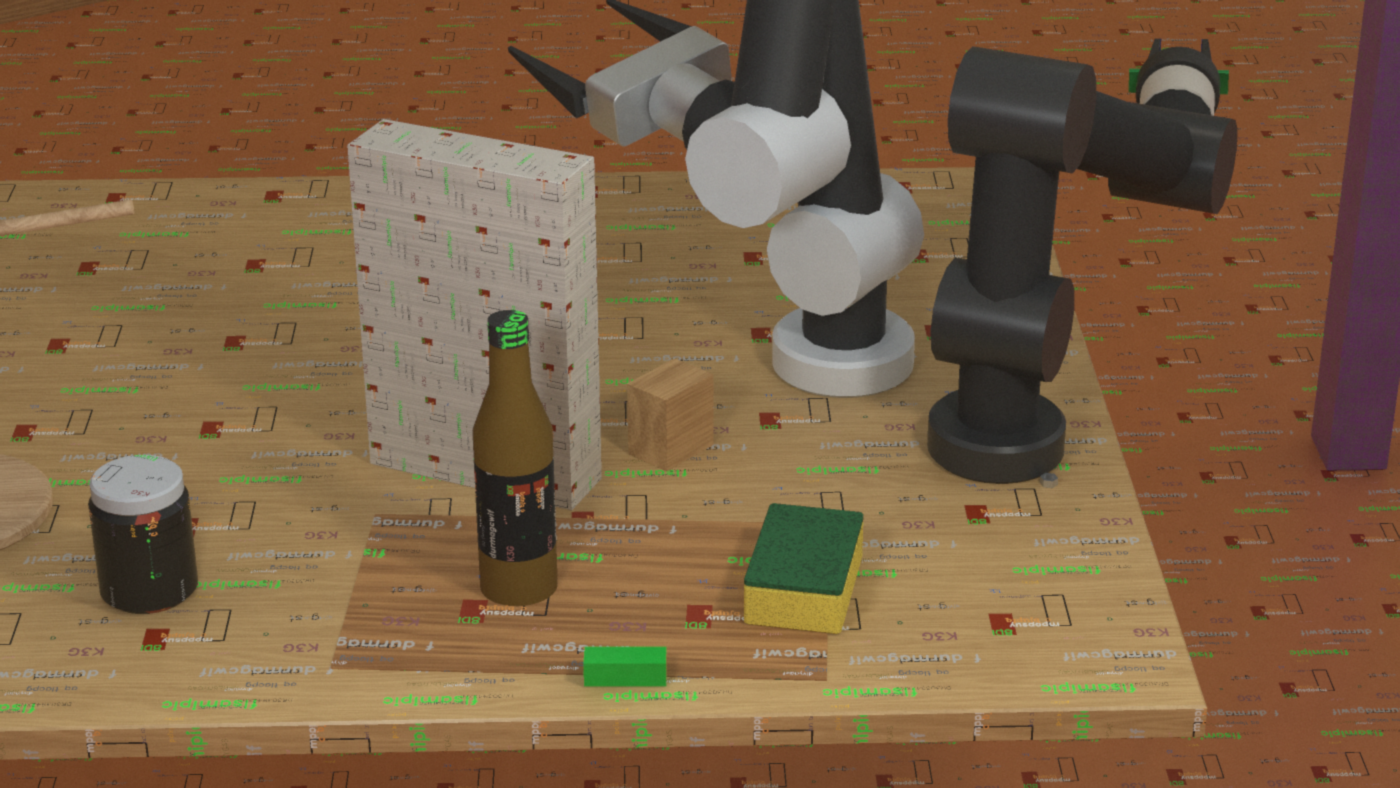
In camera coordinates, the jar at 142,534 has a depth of 7 feet.
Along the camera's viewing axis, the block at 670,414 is 7 feet out.
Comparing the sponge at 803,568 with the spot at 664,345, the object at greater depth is the spot at 664,345.
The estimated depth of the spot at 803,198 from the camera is 7 feet.
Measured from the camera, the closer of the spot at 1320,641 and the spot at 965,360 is the spot at 965,360.
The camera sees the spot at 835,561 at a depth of 7 feet.
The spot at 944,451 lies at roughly 7 feet from the camera.
